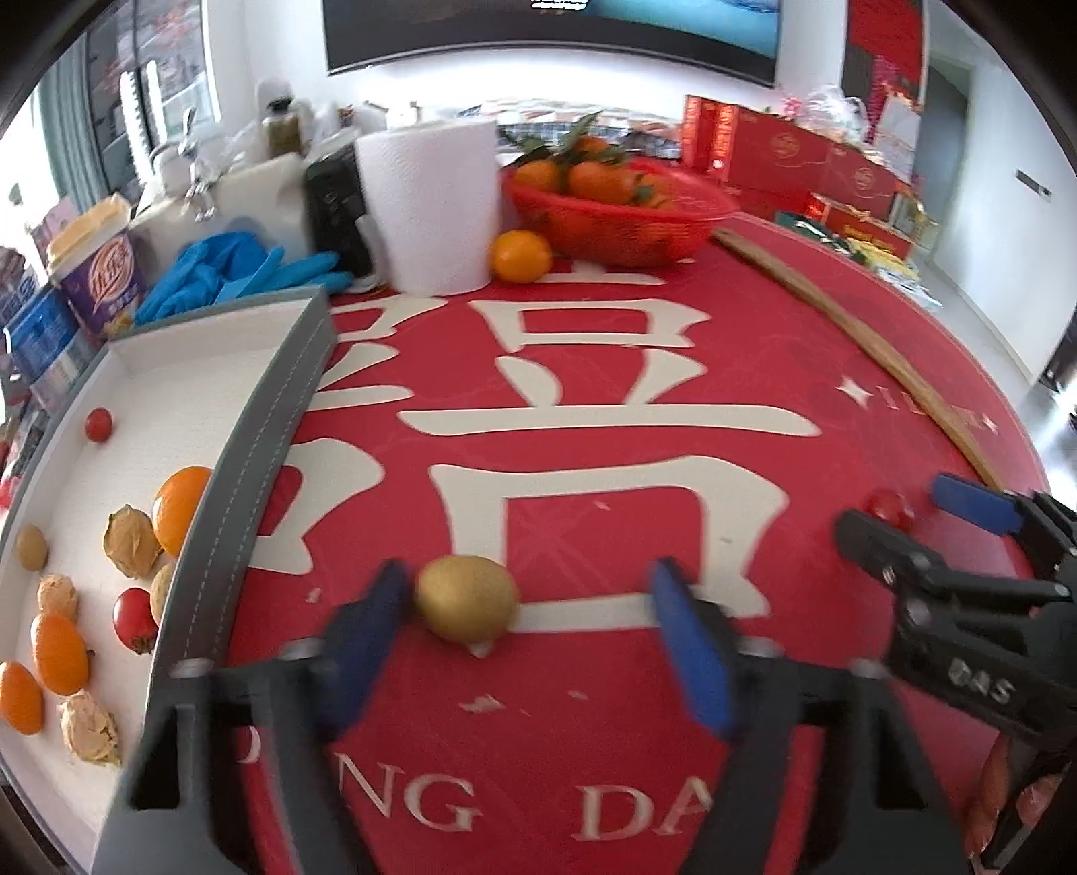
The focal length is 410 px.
Q: Estimate the camera's range to the grey-rimmed white tray. [meters] Return JSON.
A: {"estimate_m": 0.135}
Q: Estimate the camera's range to the paper towel roll. [meters] Return JSON.
A: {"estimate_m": 0.180}
Q: Estimate the camera's range to the small tan round fruit. [meters] Return JSON.
A: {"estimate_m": 0.097}
Q: How wide is the small tan round fruit where the fingers would close on it (meters)? Return JSON.
A: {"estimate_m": 0.028}
